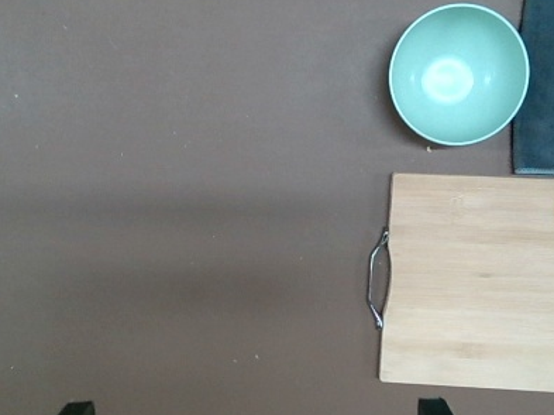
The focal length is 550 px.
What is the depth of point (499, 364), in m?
0.606
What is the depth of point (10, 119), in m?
0.610
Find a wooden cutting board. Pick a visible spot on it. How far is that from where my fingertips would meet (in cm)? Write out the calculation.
Where the fingertips would meet: pixel (258, 408), depth ≈ 16.4 cm
Wooden cutting board: pixel (496, 298), depth ≈ 59.5 cm
Ahead = object depth - fingertip depth = 59.5 - 16.4 = 43.1 cm
Right of the fingertips ≈ 23.2 cm
Down from the fingertips ≈ 3.8 cm
Distance = sqrt(ahead^2 + right^2 + down^2) = sqrt(43.1^2 + 23.2^2 + 3.8^2) = 49.1 cm
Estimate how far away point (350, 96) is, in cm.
58.4
